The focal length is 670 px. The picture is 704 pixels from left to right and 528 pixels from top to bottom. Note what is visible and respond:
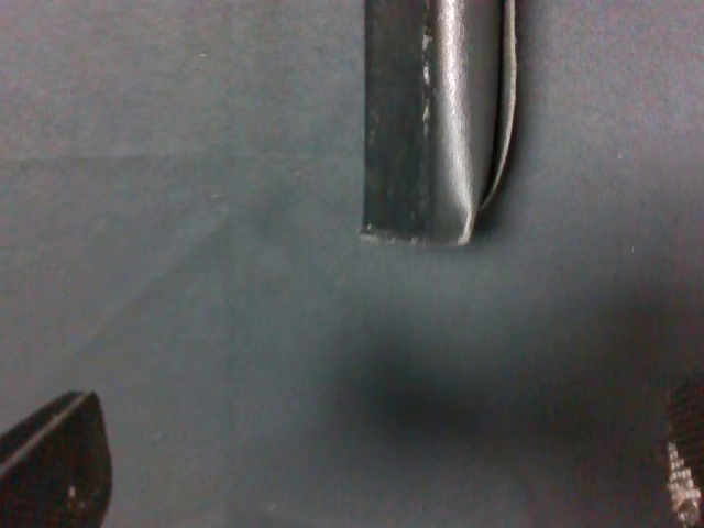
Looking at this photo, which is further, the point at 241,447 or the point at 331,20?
the point at 241,447

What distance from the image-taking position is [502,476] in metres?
0.285

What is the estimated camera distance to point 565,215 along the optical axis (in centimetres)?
26.7

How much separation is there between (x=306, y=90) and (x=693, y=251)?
16.7 cm

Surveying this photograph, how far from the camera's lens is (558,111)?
0.852 feet

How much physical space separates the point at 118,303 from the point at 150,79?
87 mm

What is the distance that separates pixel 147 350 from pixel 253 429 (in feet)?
0.176

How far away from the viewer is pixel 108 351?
0.268 m

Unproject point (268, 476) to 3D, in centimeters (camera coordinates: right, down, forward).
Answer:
(-3.4, 9.1, 28.1)

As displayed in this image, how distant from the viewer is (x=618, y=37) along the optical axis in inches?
10.09

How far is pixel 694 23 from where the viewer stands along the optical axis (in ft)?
0.842

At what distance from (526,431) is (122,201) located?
18.8cm

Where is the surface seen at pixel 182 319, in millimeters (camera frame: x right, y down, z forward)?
(-67, 24, 267)

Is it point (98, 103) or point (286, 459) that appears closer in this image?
point (98, 103)

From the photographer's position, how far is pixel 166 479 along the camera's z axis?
279 millimetres

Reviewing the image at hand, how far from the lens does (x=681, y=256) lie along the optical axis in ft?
0.890

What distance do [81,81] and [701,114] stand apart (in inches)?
9.29

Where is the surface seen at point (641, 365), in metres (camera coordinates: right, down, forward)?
(0.120, 0.043, 0.279)

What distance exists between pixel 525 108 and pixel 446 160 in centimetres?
7.9

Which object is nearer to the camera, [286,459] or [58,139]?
[58,139]

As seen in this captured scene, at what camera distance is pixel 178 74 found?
25.1cm
